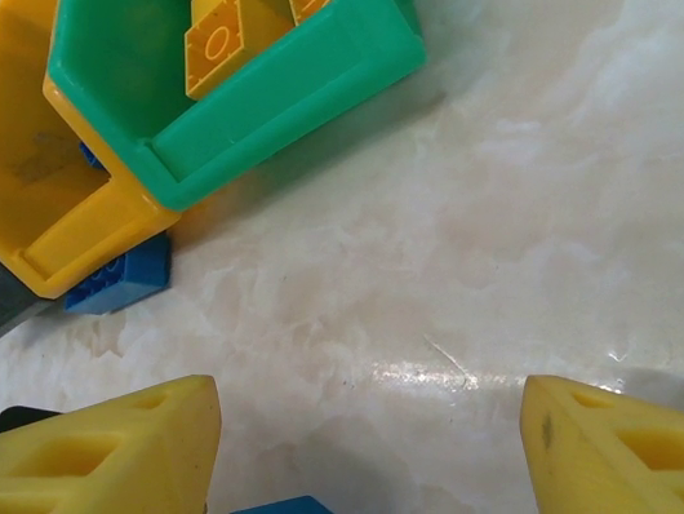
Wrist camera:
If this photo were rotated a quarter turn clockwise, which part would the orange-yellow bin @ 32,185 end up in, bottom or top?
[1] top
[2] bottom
[1]
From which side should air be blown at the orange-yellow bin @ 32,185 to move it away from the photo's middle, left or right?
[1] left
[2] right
[2]
